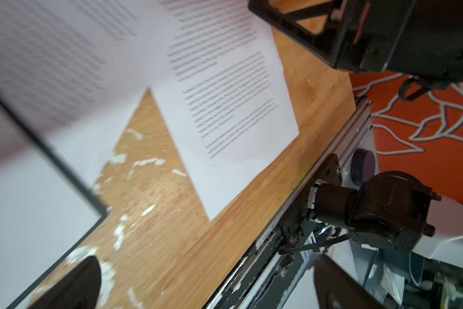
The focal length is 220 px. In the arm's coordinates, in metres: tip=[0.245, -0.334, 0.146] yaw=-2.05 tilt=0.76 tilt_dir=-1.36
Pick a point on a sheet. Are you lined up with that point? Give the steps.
Sheet: pixel (223, 97)
Going straight down, the gripper lands at: (117, 200)
Gap right in the image ≈ 0.125 m
Gap up in the image ≈ 0.099 m
Image right, in the arm's axes = (cos(yaw), sin(yaw)) = (cos(-2.05), sin(-2.05)) = (-0.461, -0.887)
Image up, in the arm's axes = (-sin(yaw), cos(yaw)) = (0.887, -0.461)
Move = gap right · image right + gap up · image up = 0.125 · (-0.461, -0.887) + 0.099 · (0.887, -0.461) = (0.030, -0.157) m
Target = tip + move = (0.245, -0.334) + (0.030, -0.157) = (0.275, -0.491) m
Length of the move = √(0.030² + (-0.157)²) = 0.160 m
Lined up (within 0.02 m)? 0.160 ≥ 0.02, so no
